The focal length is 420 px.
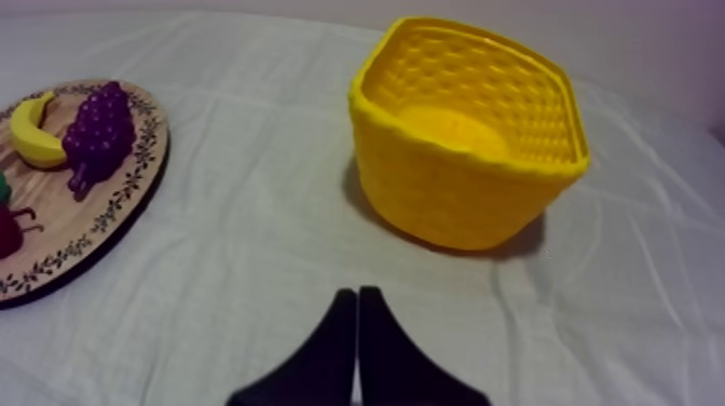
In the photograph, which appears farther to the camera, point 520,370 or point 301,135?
point 301,135

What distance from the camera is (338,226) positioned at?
1.080ft

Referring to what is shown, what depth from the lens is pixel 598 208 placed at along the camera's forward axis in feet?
1.285

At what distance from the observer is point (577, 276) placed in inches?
12.84

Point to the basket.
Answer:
(466, 135)

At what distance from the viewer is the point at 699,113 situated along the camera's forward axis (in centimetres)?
59.0

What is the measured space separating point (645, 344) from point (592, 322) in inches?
2.28

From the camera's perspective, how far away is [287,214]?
328mm

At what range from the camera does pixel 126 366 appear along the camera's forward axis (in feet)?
0.722

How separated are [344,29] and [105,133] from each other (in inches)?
15.14

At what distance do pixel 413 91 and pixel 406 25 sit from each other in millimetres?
83

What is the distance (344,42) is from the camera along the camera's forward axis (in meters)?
0.545

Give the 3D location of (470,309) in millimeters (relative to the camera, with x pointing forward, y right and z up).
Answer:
(293, 70, -76)

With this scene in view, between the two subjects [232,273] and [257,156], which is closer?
[232,273]

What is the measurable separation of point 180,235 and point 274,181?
94 millimetres

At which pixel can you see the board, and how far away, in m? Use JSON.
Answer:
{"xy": [96, 232], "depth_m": 0.270}

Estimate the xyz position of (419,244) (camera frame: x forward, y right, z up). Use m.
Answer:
(0.328, 0.035, -0.031)

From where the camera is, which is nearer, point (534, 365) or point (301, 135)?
point (534, 365)

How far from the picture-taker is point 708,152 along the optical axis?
54.0cm
